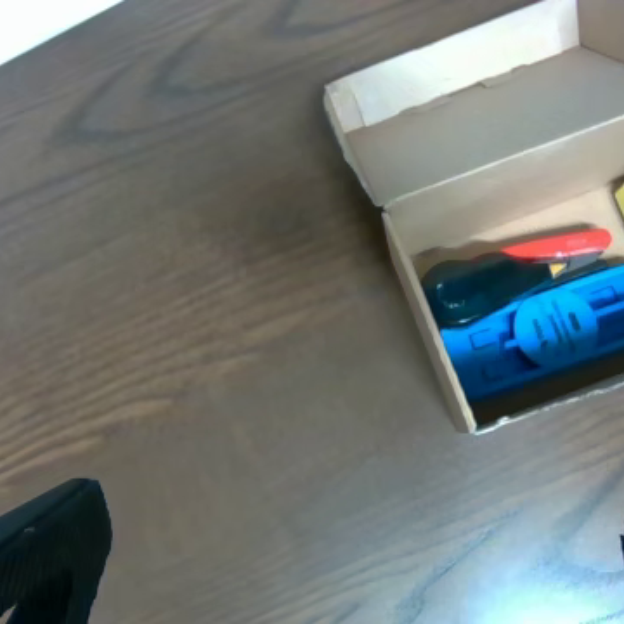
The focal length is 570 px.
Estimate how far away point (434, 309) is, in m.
0.369
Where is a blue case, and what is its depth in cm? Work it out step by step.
Position in the image: (555, 330)
Opposite edges: (542, 293), (568, 367)
Span in the image = √((568 - 542)² + (367 - 293)²) = 78 px
Real span ≈ 5.1 cm
Distance from the camera = focal length · real span / span in the image = 570 · 5.1 / 78 = 37.3 cm
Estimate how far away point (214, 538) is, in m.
0.390
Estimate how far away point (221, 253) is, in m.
0.436
